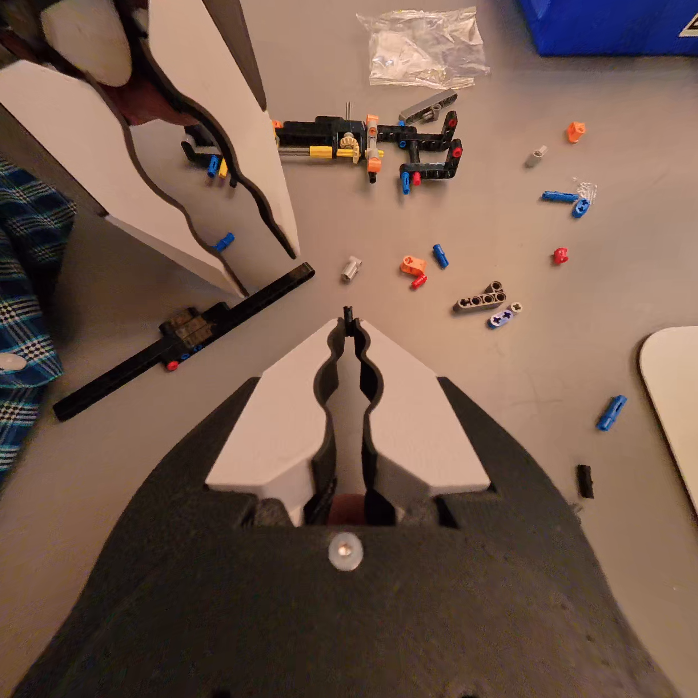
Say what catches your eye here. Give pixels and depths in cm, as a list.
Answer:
- blue bin [612, 26]: 24.5 cm
- long black beam [181, 340]: 16.9 cm

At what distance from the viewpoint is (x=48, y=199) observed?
0.620ft

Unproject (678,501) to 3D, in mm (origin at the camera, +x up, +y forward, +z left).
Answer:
(-80, 153, -173)

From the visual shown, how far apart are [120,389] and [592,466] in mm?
263

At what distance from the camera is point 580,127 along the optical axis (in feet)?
0.748

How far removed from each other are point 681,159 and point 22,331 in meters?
0.449

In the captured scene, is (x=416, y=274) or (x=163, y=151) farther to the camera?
(x=163, y=151)

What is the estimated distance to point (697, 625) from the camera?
0.136 metres

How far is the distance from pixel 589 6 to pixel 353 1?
205 millimetres

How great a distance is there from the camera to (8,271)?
0.469 ft

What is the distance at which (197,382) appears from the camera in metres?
0.168

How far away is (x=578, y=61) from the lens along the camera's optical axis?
266 mm

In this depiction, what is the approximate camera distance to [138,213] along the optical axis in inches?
4.52

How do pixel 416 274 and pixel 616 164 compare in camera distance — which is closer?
pixel 416 274

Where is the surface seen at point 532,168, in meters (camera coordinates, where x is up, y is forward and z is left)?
(0.139, 0.225, -0.141)

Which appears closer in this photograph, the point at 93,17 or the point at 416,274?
the point at 93,17

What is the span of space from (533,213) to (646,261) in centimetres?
8.1

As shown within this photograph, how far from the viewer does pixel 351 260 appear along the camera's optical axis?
0.612 feet
